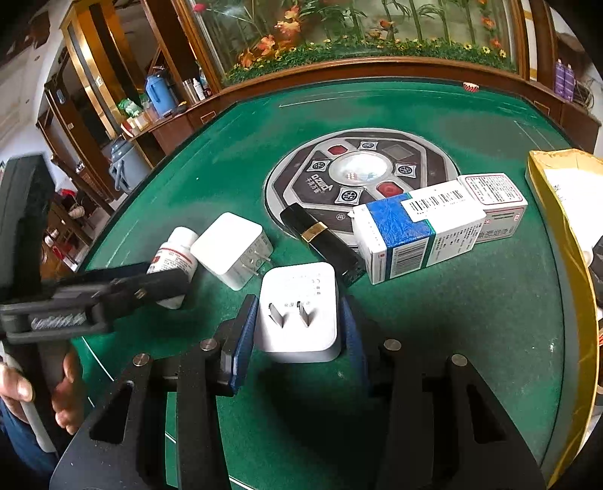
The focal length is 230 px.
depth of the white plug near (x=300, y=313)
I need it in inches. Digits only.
3.9
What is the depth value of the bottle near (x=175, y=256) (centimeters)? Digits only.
15.4
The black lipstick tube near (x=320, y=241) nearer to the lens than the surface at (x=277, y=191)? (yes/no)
yes
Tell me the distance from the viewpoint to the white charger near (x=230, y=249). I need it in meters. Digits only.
0.153
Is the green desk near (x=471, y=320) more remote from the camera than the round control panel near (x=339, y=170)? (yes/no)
no
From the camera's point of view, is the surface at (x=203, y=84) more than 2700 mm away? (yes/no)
no
